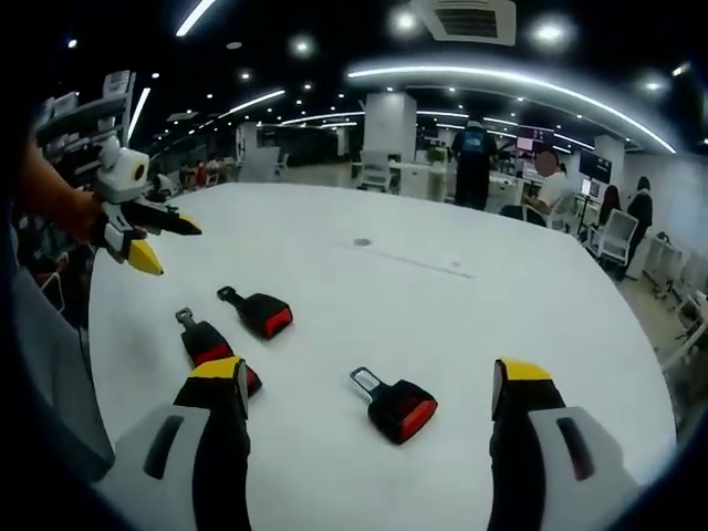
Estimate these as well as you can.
camera depth of point <445, 71>:
2.97 m
point <444, 84> camera range:
3.39 m
lens-to-point <321, 138> distance:
5.09 m
point <342, 66> depth value:
3.32 m
point <272, 125> depth (from camera):
4.87 m
